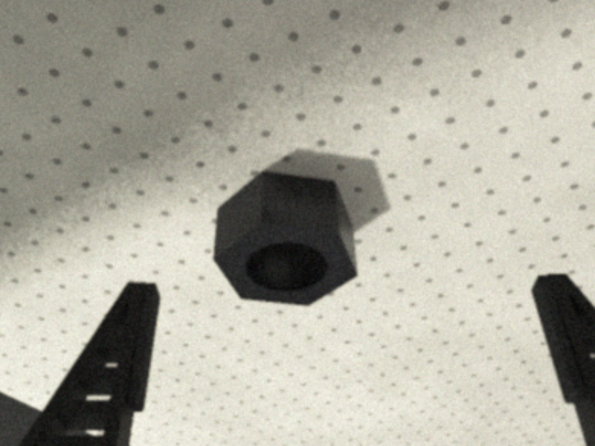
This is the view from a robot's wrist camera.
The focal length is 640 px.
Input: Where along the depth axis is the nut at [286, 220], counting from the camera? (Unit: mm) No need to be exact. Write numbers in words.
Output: One hundred seventy-eight millimetres
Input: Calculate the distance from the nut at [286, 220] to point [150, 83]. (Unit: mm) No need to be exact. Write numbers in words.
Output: Fifty-two millimetres
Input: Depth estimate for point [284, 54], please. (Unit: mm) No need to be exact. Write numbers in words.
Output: One hundred fifty-eight millimetres
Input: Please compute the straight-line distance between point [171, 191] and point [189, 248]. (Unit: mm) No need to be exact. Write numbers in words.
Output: Twenty-eight millimetres
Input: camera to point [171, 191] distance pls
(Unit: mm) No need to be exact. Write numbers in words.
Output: One hundred ninety-six millimetres
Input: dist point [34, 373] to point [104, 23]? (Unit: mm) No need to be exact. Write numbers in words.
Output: One hundred eighty-seven millimetres
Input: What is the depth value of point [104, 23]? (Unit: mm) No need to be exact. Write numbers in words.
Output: One hundred fifty-one millimetres
